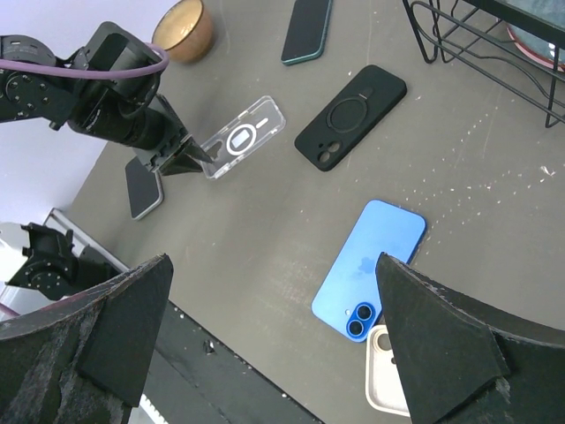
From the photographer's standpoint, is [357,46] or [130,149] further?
[130,149]

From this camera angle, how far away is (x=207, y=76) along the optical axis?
659 millimetres

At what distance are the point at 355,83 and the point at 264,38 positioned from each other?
0.243 metres

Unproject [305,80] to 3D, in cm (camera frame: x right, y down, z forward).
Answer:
(3.5, -20.3, 52.1)

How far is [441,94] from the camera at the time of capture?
403 millimetres

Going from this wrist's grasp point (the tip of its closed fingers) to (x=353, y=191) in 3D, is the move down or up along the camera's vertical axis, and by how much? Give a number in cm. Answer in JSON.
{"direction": "up", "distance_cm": 4.9}

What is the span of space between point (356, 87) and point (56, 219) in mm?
689

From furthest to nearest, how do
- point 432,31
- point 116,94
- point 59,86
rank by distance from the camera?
point 432,31
point 116,94
point 59,86

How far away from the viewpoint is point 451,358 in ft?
0.276

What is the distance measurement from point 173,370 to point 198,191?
0.263 m

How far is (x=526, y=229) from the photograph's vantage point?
31.3 centimetres

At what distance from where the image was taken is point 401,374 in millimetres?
118

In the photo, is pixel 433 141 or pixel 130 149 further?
pixel 130 149

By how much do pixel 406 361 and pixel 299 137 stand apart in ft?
1.292

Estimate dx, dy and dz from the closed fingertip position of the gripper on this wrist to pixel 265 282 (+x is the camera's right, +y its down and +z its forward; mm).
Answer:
(-18, 64, 283)

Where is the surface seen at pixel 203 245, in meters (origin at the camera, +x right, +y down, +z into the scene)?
(-0.115, 0.044, 0.506)

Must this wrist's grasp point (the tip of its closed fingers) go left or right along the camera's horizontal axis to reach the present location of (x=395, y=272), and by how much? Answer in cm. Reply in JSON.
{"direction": "right", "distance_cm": 4.5}

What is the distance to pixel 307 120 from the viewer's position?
0.492 m

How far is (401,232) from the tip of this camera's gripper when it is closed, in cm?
24.9

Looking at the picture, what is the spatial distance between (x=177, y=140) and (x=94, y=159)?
0.456 meters

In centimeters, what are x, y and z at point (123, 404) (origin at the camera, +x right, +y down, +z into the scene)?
(-4.9, 5.8, 10.4)

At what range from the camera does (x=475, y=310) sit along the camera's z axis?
86mm

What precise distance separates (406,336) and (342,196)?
12.40 inches

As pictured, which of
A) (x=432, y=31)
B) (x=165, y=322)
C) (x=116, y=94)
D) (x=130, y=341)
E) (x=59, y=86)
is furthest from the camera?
(x=165, y=322)

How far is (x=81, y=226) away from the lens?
0.694 metres

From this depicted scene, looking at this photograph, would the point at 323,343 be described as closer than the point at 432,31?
Yes

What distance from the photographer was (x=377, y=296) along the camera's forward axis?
35.2 cm
